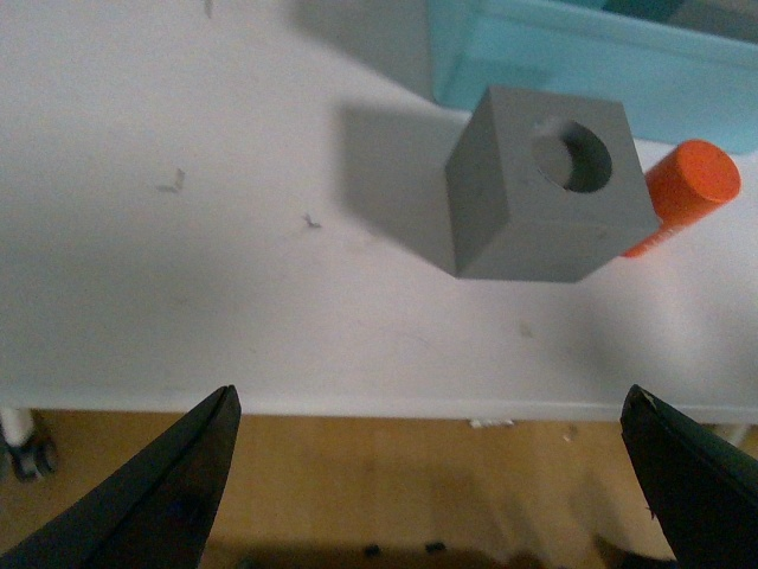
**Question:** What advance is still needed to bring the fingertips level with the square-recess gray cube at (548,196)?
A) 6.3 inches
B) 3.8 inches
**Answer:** A) 6.3 inches

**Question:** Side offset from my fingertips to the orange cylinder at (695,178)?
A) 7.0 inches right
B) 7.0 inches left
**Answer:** A) 7.0 inches right

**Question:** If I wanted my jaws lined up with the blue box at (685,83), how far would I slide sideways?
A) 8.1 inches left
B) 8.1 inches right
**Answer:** B) 8.1 inches right

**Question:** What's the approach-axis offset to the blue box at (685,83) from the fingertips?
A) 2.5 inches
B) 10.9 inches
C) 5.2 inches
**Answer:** B) 10.9 inches

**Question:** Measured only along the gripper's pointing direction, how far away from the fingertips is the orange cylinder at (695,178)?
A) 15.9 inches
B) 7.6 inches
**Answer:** B) 7.6 inches

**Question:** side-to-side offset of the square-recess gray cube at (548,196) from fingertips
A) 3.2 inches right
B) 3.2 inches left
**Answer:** A) 3.2 inches right

